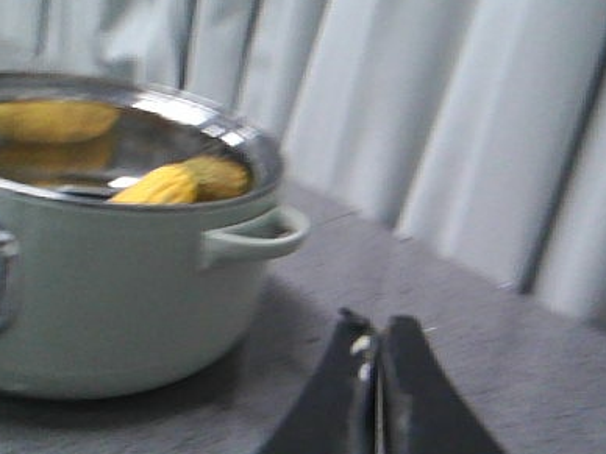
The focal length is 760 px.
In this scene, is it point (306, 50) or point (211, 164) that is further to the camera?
point (306, 50)

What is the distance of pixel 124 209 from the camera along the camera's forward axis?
407mm

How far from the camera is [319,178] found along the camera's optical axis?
2.875ft

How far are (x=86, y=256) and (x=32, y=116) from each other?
0.205m

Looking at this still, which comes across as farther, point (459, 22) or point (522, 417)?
point (459, 22)

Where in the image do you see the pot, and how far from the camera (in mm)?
(111, 273), 421 mm

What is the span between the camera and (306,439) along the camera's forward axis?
3.12 inches

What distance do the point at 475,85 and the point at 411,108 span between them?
0.284 feet

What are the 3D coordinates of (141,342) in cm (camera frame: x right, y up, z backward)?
(-9.0, -6.4, -45.0)

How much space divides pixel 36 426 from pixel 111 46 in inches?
27.38

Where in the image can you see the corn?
(174, 183)

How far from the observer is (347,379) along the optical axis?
0.091 metres

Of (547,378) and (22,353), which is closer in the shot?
(22,353)

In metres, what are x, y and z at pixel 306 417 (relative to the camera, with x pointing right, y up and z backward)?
(0.001, -0.020, -0.084)

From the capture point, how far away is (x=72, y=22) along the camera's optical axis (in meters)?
1.083

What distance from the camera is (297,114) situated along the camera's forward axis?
88.0 centimetres

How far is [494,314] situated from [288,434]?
642 millimetres

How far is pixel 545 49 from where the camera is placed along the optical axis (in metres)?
0.667

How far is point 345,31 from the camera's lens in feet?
2.636
